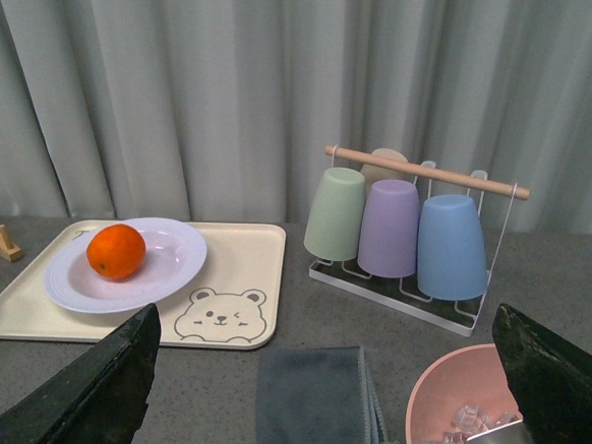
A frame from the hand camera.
Q: Is the surface at x=102, y=275 further back in the scene than the surface at x=254, y=335?
A: Yes
Q: Is the surface at x=11, y=387 further back in the scene than the surface at x=380, y=120?
A: No
Q: Is the surface at x=109, y=429 further back in the scene than the surface at x=244, y=178?
A: No
Q: Using depth, how far is the surface at x=254, y=335 from the surface at x=109, y=429, in inches?
A: 17
Q: depth of the surface at x=116, y=133
(in inches)
A: 26
